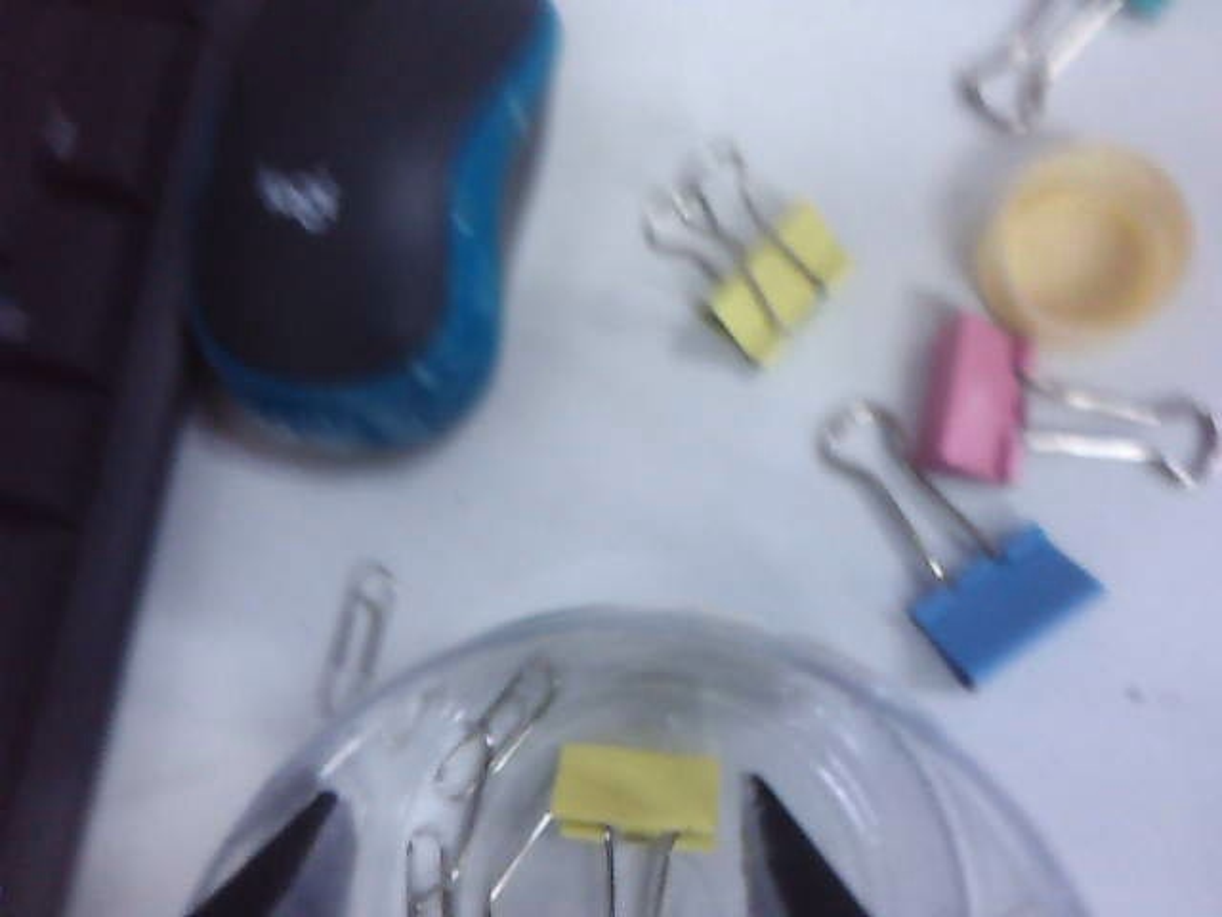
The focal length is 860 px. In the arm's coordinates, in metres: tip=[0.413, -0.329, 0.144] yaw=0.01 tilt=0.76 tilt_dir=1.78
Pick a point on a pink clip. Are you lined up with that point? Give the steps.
Pink clip: at (974, 400)
Where the gripper would land if lowered vertically: (627, 762)
Offset right in the picture ~ 0.059 m
Offset up in the picture ~ 0.060 m
Picture right, in the arm's axes = (cos(yaw), sin(yaw)) = (cos(0.01), sin(0.01)) = (1.000, 0.010)
Picture up, in the arm's axes = (-sin(yaw), cos(yaw)) = (-0.010, 1.000)
Move = offset right * picture right + offset up * picture up = 0.059 * (1.000, 0.010) + 0.060 * (-0.010, 1.000) = (0.058, 0.061) m
New position = tip + move = (0.413, -0.329) + (0.058, 0.061) = (0.471, -0.268) m
Distance to move = sqrt(0.058**2 + 0.061**2) = 0.084 m
Lined up (within 0.02 m)? 0.084 >= 0.02, so no
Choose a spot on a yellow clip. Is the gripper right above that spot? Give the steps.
Yellow clip: at (642, 793)
Where the gripper would land if lowered vertically: (627, 762)
Offset right in the picture ~ 0.003 m
Offset up in the picture ~ -0.004 m
Picture right, in the arm's axes = (cos(yaw), sin(yaw)) = (cos(0.01), sin(0.01)) = (1.000, 0.010)
Picture up, in the arm's axes = (-sin(yaw), cos(yaw)) = (-0.010, 1.000)
Move = offset right * picture right + offset up * picture up = 0.003 * (1.000, 0.010) + (-0.004) * (-0.010, 1.000) = (0.003, -0.004) m
New position = tip + move = (0.413, -0.329) + (0.003, -0.004) = (0.416, -0.333) m
Distance to move = sqrt(0.003**2 + (-0.004)**2) = 0.005 m
Lined up (within 0.02 m)? 0.005 < 0.02, so yes
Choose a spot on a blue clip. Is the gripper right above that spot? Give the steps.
Blue clip: at (986, 612)
Where the gripper would land if lowered vertically: (627, 762)
Offset right in the picture ~ 0.058 m
Offset up in the picture ~ 0.025 m
Picture right, in the arm's axes = (cos(yaw), sin(yaw)) = (cos(0.01), sin(0.01)) = (1.000, 0.010)
Picture up, in the arm's axes = (-sin(yaw), cos(yaw)) = (-0.010, 1.000)
Move = offset right * picture right + offset up * picture up = 0.058 * (1.000, 0.010) + 0.025 * (-0.010, 1.000) = (0.058, 0.026) m
New position = tip + move = (0.413, -0.329) + (0.058, 0.026) = (0.471, -0.303) m
Distance to move = sqrt(0.058**2 + 0.026**2) = 0.064 m
Lined up (within 0.02 m)? 0.064 >= 0.02, so no
